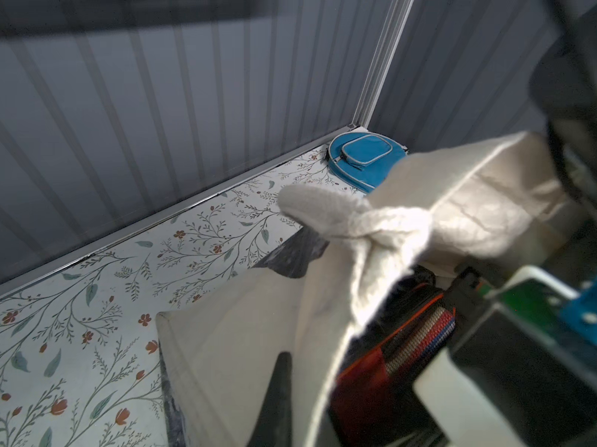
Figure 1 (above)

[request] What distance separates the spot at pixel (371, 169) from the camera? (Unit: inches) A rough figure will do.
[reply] 23 inches
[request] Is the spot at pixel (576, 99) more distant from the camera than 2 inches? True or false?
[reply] true
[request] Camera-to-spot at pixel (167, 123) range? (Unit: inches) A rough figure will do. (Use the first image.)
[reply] 16 inches
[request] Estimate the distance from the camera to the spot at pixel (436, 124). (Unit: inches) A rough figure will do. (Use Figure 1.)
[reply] 26 inches
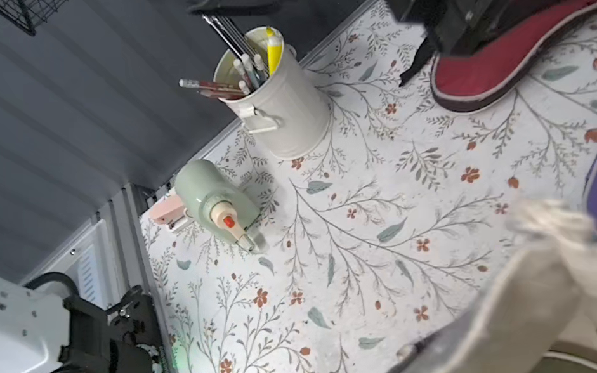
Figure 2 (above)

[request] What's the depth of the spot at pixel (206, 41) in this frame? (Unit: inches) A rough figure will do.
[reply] 24 inches
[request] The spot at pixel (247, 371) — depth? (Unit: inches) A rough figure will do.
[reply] 17 inches
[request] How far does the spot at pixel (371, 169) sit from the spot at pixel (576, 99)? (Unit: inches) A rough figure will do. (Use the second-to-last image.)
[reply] 20 inches
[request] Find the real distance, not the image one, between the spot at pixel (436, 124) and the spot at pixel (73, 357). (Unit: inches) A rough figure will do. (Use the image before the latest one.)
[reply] 33 inches
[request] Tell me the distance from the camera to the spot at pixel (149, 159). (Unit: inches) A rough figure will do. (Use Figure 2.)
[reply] 27 inches
